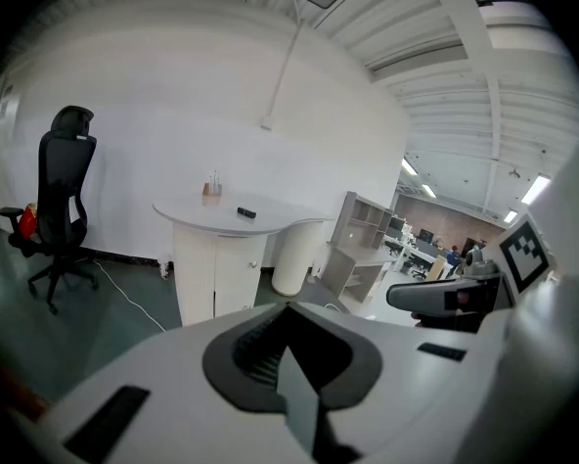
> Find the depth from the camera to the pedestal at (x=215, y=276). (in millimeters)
462 millimeters
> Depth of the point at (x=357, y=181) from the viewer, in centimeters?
153.9 centimeters
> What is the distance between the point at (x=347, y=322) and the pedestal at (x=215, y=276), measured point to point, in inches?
19.4 inches
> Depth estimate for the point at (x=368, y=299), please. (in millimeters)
1830 millimeters
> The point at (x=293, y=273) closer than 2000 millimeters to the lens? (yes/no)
yes
